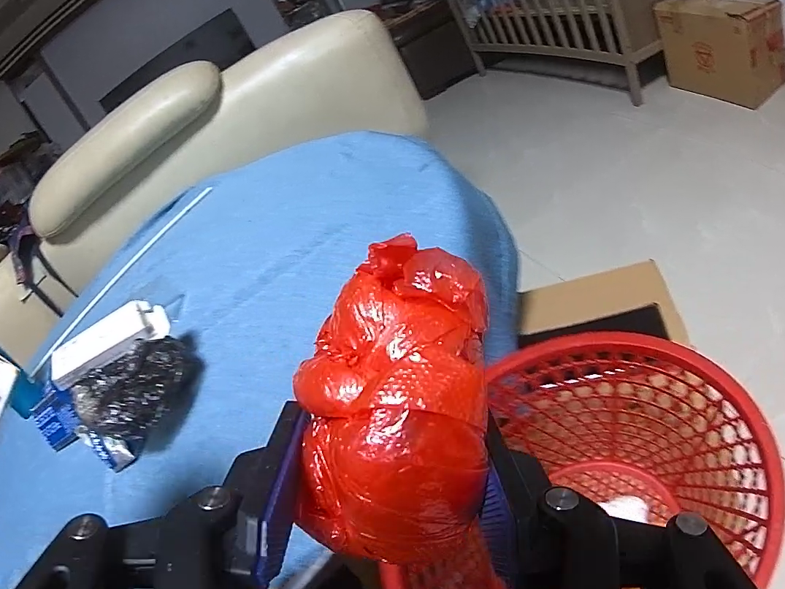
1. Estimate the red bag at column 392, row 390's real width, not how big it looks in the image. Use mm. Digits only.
44
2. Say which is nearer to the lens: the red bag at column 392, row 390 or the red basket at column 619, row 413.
red bag
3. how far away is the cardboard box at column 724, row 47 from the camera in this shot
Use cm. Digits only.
109.9
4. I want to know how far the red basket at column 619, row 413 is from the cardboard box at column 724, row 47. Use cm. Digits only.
167.6
